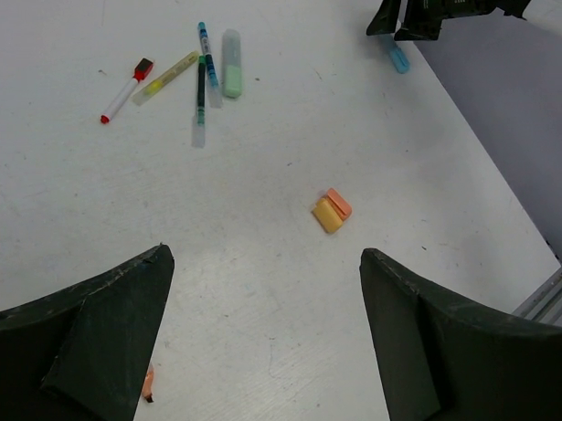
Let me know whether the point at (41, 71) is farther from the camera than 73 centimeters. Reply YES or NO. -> NO
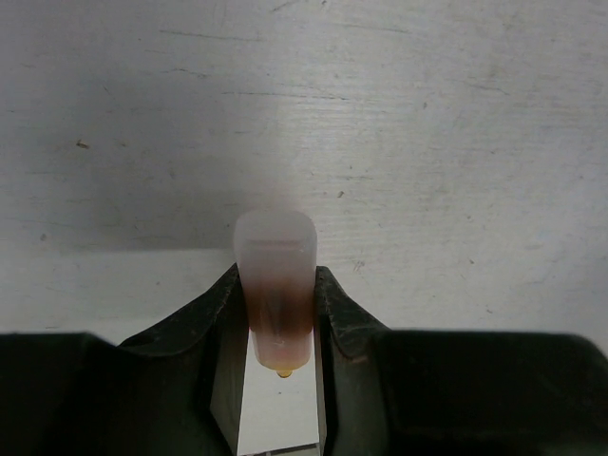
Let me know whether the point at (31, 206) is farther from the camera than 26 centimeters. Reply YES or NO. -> NO
